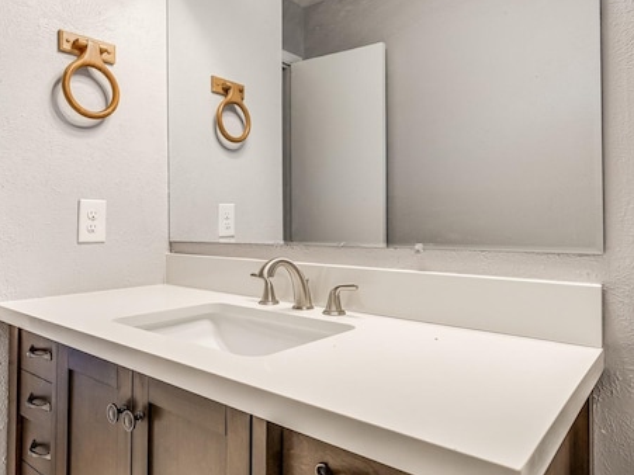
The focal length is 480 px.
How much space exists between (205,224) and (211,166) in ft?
0.59

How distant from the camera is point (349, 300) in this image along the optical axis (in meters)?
1.08

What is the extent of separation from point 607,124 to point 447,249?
354 mm

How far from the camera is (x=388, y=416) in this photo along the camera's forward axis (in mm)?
511

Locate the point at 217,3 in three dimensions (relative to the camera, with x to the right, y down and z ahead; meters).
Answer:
(-0.31, -0.72, 1.45)

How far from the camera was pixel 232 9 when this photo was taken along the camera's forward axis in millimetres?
1424

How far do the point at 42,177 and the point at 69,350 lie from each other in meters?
0.51

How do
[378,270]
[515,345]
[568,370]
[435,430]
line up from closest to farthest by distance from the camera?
1. [435,430]
2. [568,370]
3. [515,345]
4. [378,270]

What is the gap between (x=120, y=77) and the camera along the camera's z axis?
1375mm

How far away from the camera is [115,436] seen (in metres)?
0.86

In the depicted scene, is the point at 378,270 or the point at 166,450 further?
the point at 378,270

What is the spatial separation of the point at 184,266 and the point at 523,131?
3.31 feet

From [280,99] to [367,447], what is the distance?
101 cm

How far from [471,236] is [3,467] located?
4.05 feet

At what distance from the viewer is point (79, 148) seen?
129 cm

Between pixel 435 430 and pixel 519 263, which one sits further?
pixel 519 263

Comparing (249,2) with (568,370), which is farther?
(249,2)

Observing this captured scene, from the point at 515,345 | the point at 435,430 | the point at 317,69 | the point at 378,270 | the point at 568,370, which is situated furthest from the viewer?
the point at 317,69

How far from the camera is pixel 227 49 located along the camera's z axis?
144 cm

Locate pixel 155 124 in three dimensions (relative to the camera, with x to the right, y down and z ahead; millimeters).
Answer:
(-507, -355, 1482)

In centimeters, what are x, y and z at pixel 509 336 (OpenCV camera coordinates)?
(34, 18, 86)

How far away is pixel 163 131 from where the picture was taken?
4.96 ft

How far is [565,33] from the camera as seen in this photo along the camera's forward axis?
866mm
